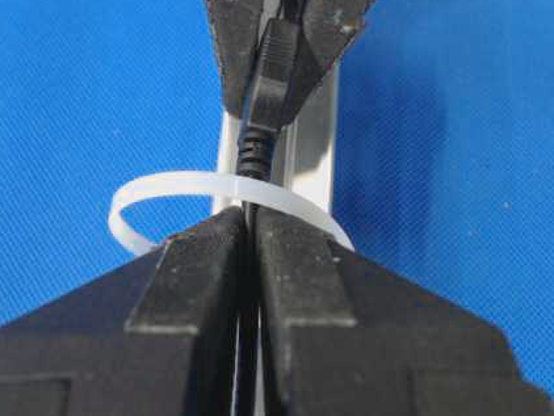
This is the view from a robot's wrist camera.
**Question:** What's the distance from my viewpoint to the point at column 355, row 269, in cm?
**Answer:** Around 12 centimeters.

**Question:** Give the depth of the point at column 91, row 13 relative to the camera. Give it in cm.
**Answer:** I'd say 26 centimeters.

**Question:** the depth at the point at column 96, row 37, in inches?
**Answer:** About 10 inches.

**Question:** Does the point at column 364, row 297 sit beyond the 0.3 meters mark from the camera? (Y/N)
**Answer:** N

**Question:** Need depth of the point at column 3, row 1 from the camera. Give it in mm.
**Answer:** Maybe 260 millimeters.

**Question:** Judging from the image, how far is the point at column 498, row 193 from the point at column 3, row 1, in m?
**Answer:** 0.16 meters or so.

